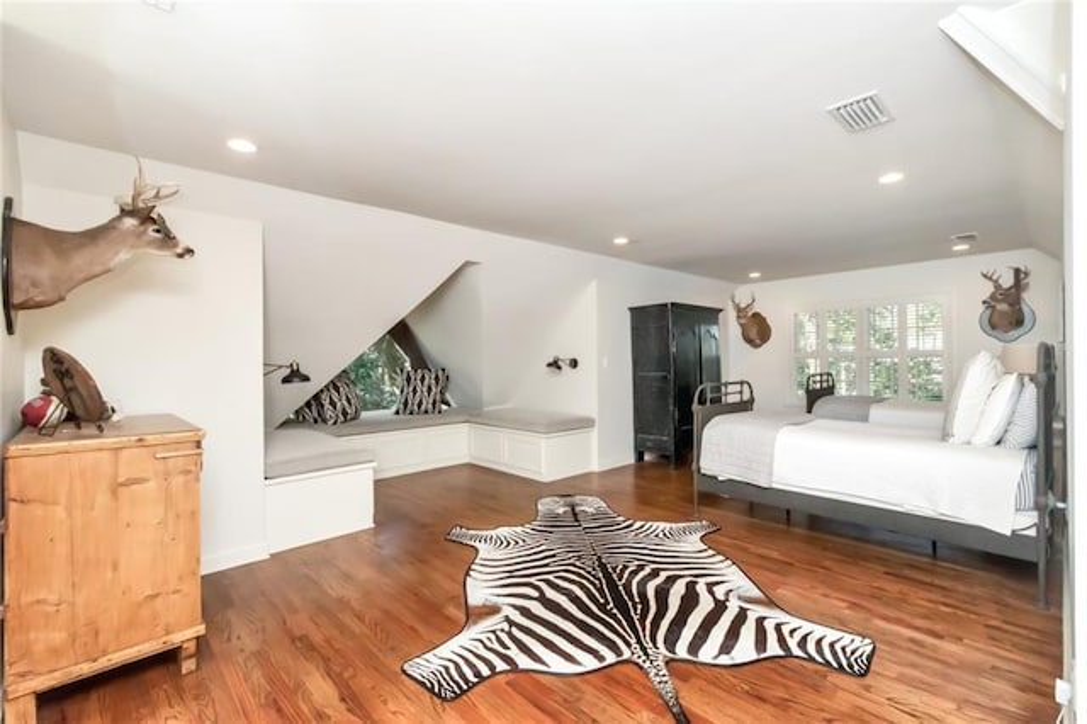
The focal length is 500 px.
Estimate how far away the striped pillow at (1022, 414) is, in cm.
270.9
